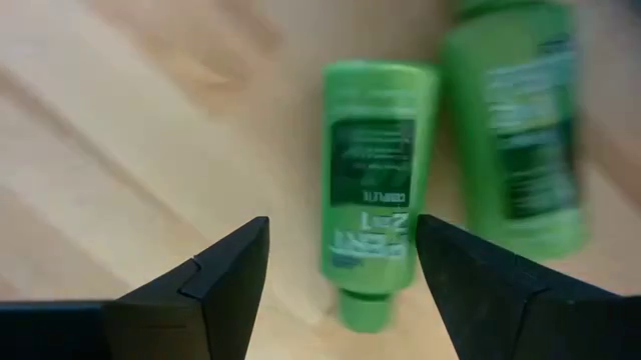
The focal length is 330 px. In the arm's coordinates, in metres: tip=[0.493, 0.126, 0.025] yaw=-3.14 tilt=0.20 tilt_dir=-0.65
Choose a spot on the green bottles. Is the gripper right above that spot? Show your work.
Green bottles: pixel (373, 190)
Going straight down, the gripper lands at: (350, 234)
Offset right in the picture ~ 0.007 m
Offset up in the picture ~ 0.016 m
Picture right, in the arm's axes = (cos(yaw), sin(yaw)) = (cos(-3.14), sin(-3.14)) = (-1.000, -0.002)
Picture up, in the arm's axes = (-sin(yaw), cos(yaw)) = (0.002, -1.000)
Move = offset right * picture right + offset up * picture up = 0.007 * (-1.000, -0.002) + 0.016 * (0.002, -1.000) = (-0.007, -0.016) m
New position = tip + move = (0.493, 0.126) + (-0.007, -0.016) = (0.486, 0.110) m
Length of the move = sqrt((-0.007)**2 + (-0.016)**2) = 0.017 m
Lined up (within 0.02 m)? 0.017 < 0.02, so yes
